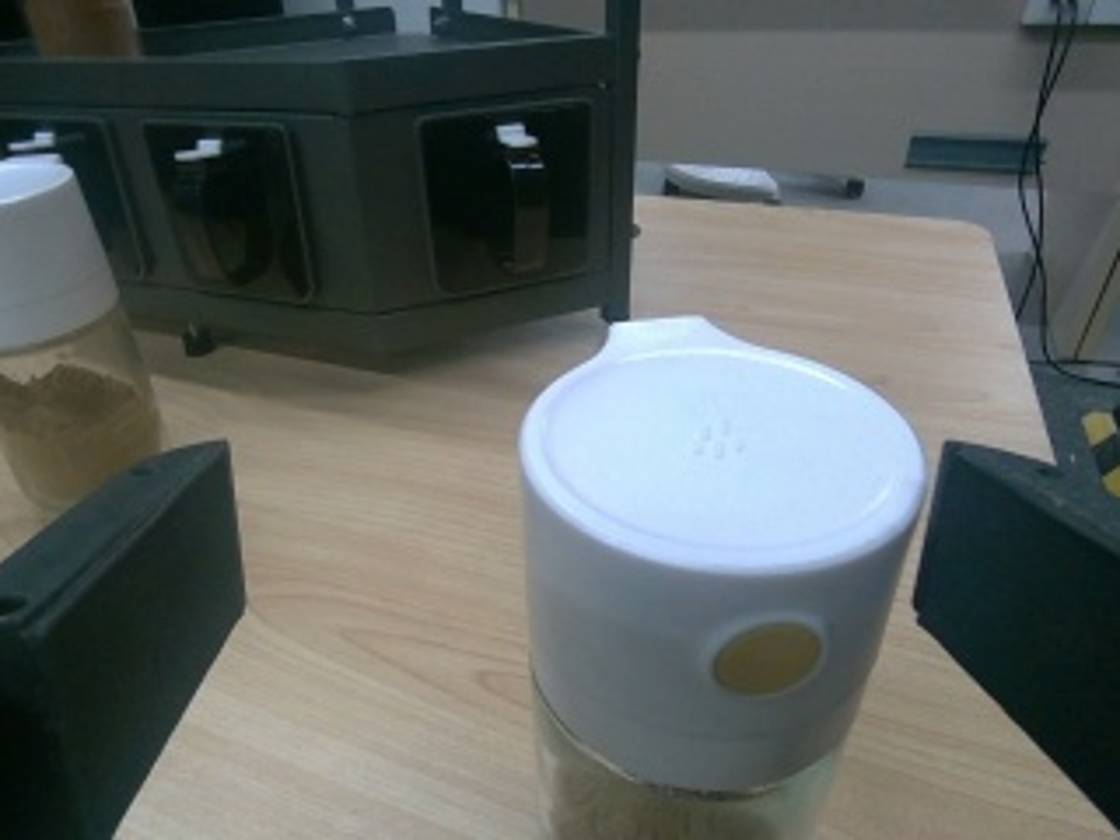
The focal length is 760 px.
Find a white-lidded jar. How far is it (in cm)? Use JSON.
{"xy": [726, 481], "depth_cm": 9.7}
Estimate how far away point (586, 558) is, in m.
0.092
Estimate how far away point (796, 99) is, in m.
1.594
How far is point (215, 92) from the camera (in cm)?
29.8
